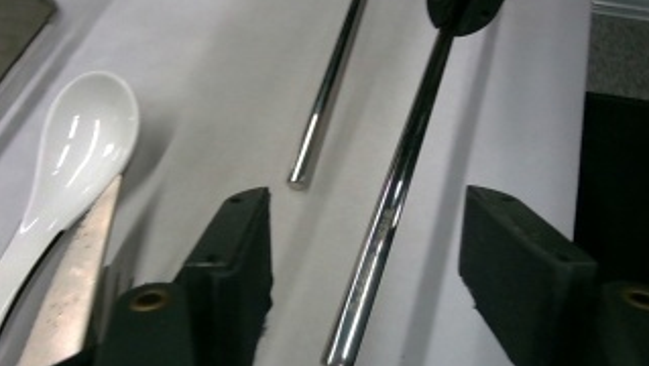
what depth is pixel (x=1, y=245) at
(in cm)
approximately 17.9 centimetres
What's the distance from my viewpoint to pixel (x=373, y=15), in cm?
approximately 22.2 centimetres
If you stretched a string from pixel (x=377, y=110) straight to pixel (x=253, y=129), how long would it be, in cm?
approximately 5.5 centimetres
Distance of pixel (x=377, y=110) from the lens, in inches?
approximately 7.7 inches
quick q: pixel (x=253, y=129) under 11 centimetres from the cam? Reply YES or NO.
NO
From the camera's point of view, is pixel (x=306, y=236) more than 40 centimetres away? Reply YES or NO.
NO
